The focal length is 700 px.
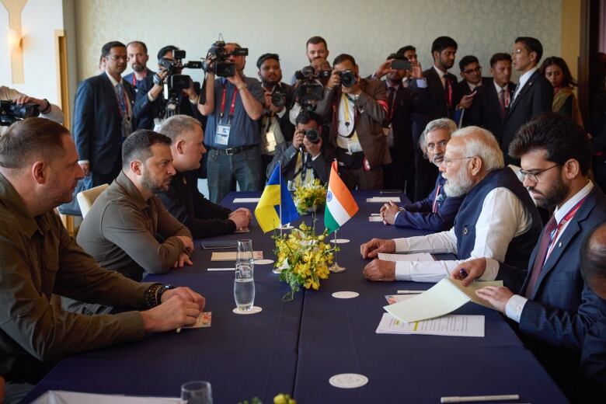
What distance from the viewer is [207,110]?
6238 millimetres

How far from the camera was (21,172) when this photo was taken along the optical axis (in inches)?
83.0

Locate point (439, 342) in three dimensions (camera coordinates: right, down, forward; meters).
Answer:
(0.38, 0.39, 1.96)

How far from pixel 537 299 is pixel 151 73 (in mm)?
5579

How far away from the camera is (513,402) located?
5.19 ft

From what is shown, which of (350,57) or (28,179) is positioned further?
(350,57)

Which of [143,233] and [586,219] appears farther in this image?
[143,233]

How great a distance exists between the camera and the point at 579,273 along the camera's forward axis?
2188 millimetres

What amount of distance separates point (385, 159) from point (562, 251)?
3.97 metres

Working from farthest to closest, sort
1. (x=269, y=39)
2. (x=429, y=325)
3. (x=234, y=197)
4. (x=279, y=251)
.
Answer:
(x=269, y=39), (x=234, y=197), (x=279, y=251), (x=429, y=325)

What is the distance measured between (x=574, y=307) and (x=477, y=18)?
6.46 metres

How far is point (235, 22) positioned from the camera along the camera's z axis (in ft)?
26.6

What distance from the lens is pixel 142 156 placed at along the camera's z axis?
3.20 metres

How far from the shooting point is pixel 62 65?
774 cm

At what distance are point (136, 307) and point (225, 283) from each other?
381 millimetres

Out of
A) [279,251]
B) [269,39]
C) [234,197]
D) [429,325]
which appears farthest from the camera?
[269,39]

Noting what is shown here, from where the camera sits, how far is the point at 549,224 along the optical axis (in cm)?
248

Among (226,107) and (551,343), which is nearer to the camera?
(551,343)

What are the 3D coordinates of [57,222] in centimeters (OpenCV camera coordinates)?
(-85, 7, 242)

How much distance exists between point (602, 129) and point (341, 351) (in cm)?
509

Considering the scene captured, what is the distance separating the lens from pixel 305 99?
5.79 m

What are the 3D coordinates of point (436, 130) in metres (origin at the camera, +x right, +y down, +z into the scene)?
(0.82, -0.44, 4.29)

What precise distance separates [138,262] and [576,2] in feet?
22.2
